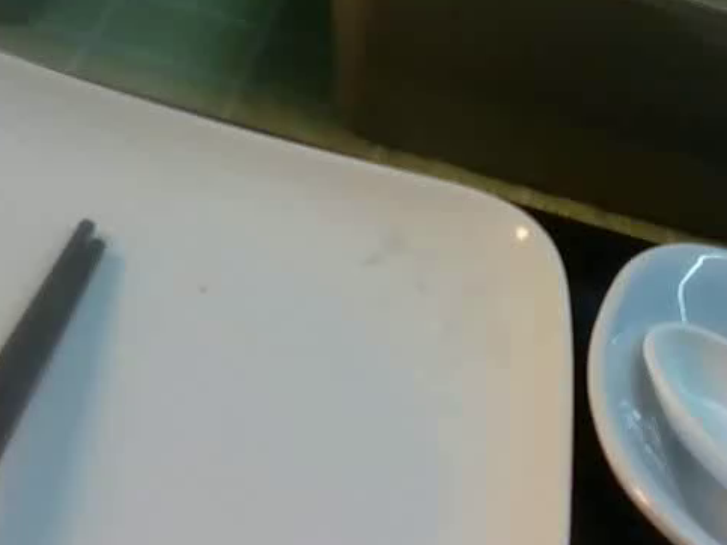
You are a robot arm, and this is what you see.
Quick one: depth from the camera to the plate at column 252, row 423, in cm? 32.1
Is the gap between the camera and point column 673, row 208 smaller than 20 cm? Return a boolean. False
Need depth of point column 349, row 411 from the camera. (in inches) 13.0
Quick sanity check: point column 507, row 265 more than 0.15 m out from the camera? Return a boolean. True
